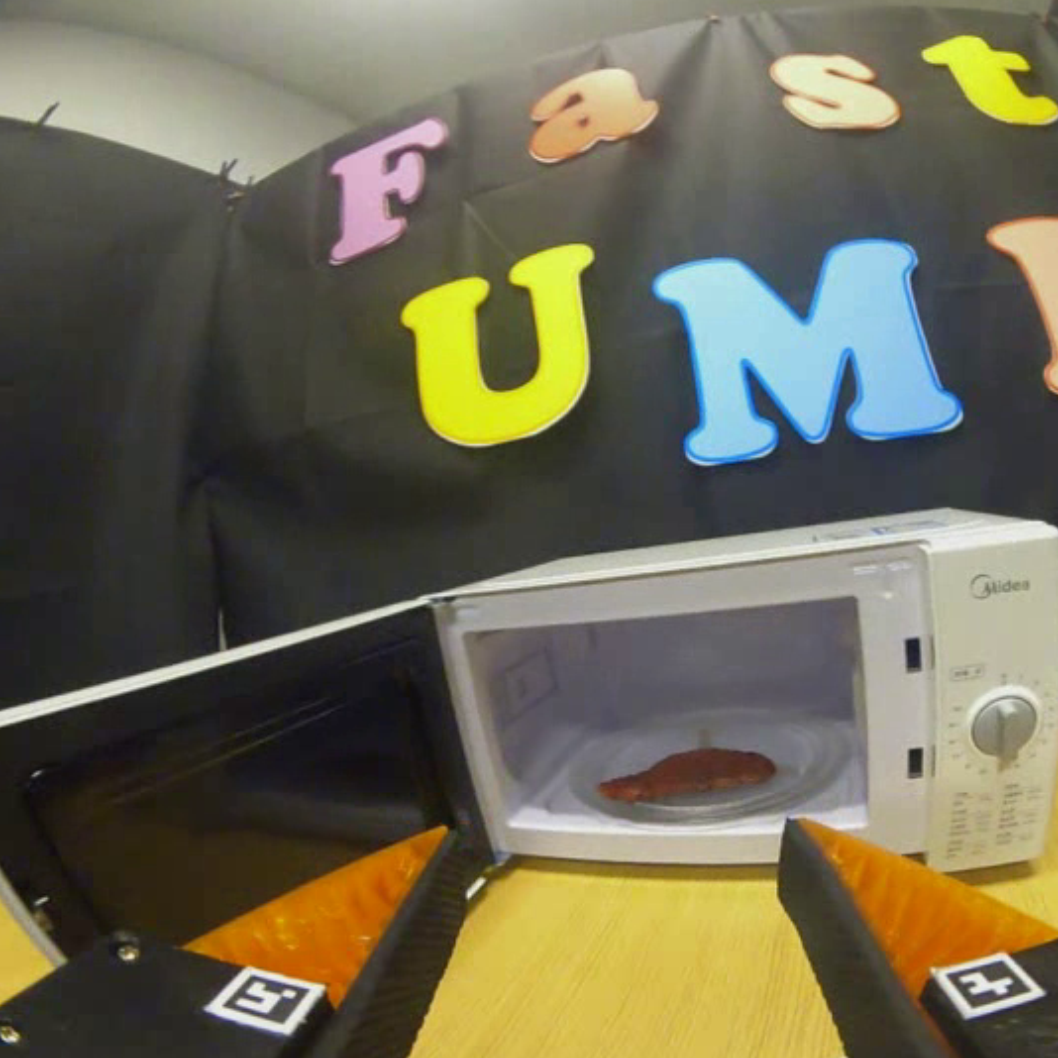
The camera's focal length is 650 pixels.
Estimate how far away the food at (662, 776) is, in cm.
48.8
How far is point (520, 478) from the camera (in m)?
0.816
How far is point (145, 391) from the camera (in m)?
0.836
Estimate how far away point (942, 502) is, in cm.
65.0
